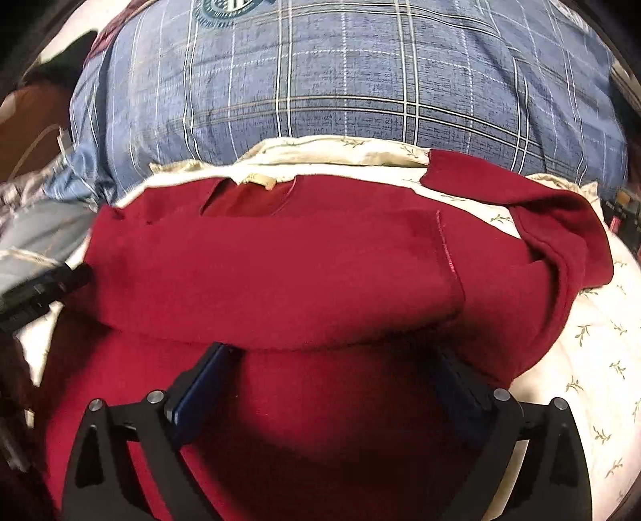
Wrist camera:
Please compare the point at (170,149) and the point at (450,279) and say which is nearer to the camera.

the point at (450,279)

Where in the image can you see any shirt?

(281,264)

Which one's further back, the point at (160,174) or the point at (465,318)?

the point at (160,174)

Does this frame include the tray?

no

